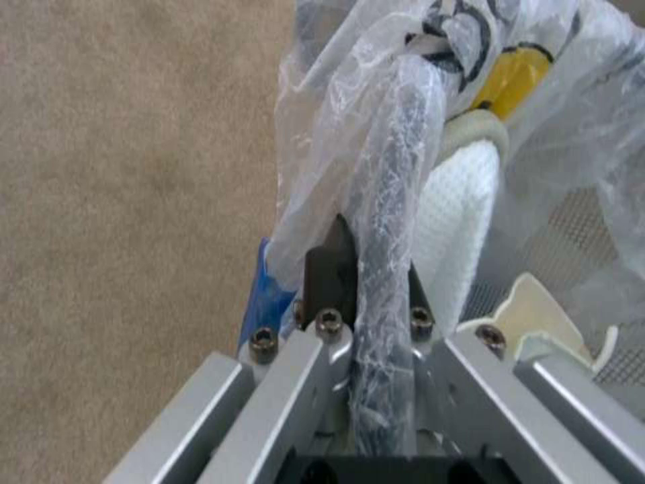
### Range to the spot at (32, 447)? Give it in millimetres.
303

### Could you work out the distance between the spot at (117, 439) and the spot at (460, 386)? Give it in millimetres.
365

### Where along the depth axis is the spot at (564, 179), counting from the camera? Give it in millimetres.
189

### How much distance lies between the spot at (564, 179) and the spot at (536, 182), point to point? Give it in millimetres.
14

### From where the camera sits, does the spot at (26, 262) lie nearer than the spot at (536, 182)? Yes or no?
No.

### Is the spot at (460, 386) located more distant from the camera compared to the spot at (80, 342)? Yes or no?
No.

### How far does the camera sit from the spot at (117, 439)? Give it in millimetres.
325

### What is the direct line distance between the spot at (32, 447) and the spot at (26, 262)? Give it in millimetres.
146

